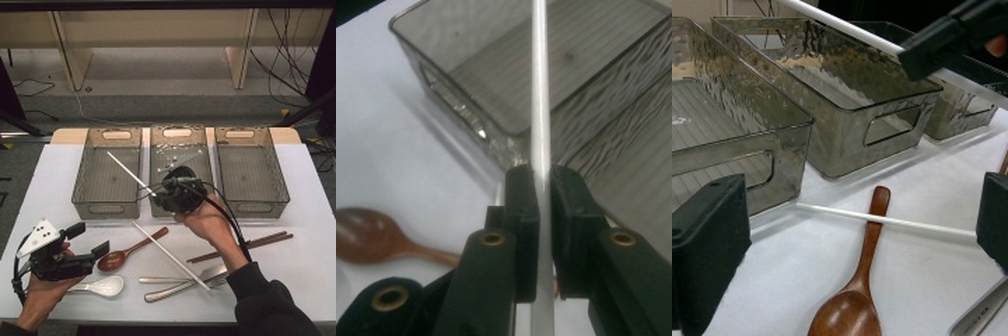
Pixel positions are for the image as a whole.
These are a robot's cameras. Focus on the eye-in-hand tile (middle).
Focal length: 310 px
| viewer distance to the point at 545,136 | 9.1 cm |
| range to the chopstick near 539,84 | 9.6 cm |
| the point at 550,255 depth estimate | 8.3 cm |
